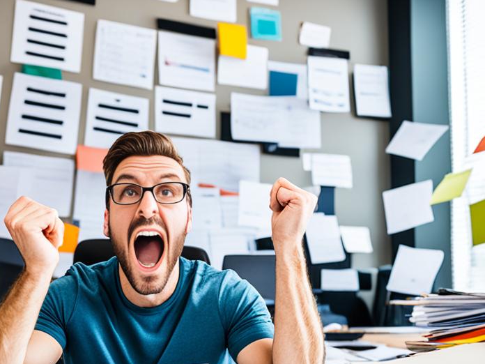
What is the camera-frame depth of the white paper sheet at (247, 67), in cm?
244.3
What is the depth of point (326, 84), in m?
2.576
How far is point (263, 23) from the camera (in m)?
2.479
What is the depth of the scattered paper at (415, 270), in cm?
237.3
